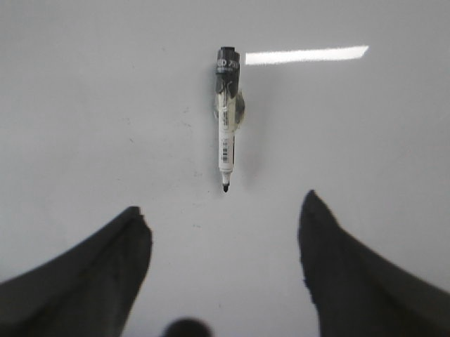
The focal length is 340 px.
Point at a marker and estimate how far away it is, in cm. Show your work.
Pixel: (230, 105)
Edge pixels: (228, 47), (232, 170)
Apparent span = √((232 − 228)² + (170 − 47)²) = 123 px
Actual span ≈ 11.3 cm
Distance from the camera = focal length × actual span ÷ apparent span = 340 × 11.3 ÷ 123 = 31.2 cm
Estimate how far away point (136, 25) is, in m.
0.315
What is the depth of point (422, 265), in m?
0.375
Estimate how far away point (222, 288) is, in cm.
37.7
